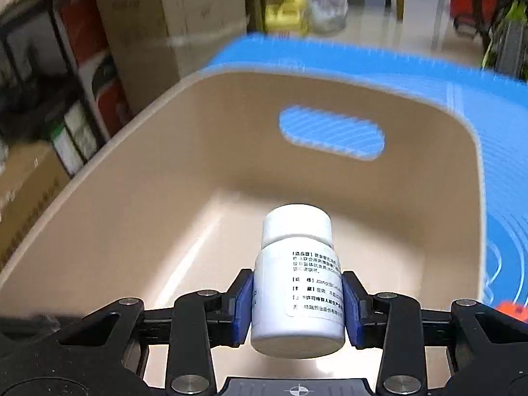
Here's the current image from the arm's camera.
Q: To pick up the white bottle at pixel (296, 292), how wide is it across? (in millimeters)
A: 31
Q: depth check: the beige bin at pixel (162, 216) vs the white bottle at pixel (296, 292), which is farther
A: beige bin
